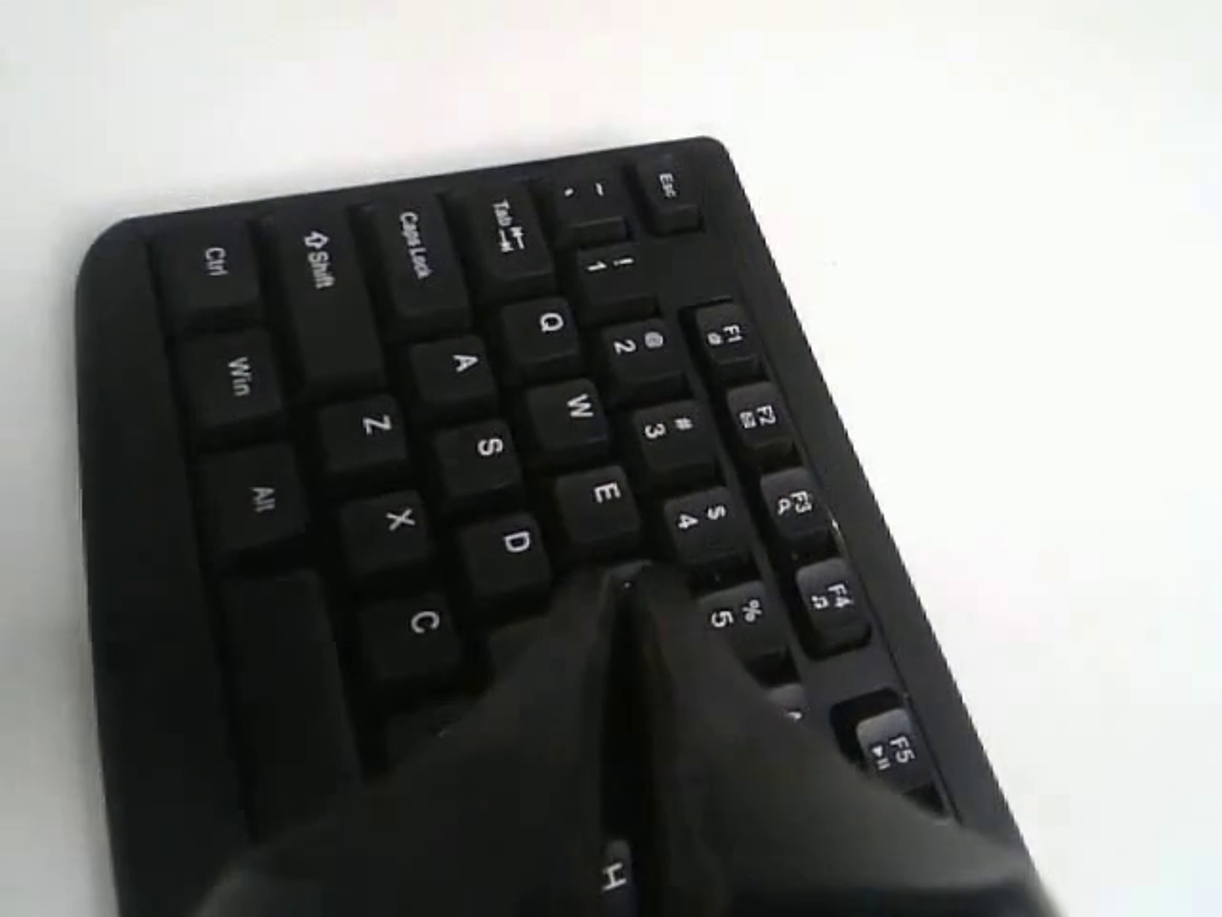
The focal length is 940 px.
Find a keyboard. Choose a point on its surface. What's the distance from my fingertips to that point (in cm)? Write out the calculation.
Where the fingertips would meet: pixel (622, 684), depth: about 12.0 cm
Keyboard: pixel (379, 405), depth: about 17.5 cm
Forward = object depth - fingertip depth = 17.5 - 12.0 = 5.5 cm
Right of the fingertips: about -4.4 cm
Down from the fingertips: about -3.6 cm
Straight-line distance = sqrt(forward^2 + right^2 + down^2) = sqrt(5.5^2 + (-4.4)^2 + (-3.6)^2) = 7.9 cm
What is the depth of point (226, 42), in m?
0.22
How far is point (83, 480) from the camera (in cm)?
17.0
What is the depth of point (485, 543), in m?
0.17
